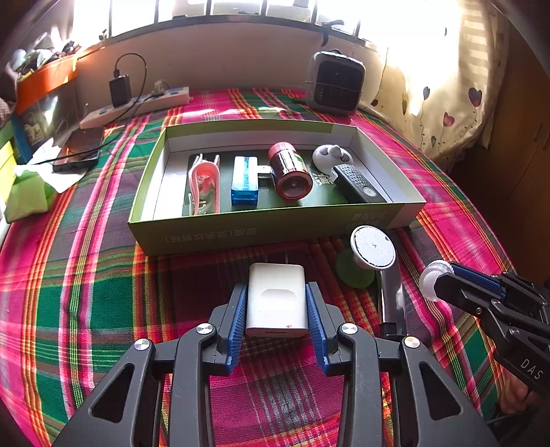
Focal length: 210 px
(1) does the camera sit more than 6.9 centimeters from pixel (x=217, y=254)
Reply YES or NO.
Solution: YES
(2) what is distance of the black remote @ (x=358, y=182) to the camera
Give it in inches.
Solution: About 7.0 inches.
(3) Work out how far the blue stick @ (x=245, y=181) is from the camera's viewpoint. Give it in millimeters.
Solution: Somewhere near 168 millimeters.
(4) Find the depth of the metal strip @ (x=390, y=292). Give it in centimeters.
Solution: Maybe 12.7 centimeters.
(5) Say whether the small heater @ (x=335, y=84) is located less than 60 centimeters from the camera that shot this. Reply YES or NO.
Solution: YES
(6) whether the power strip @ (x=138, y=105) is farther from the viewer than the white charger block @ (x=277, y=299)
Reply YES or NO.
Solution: YES
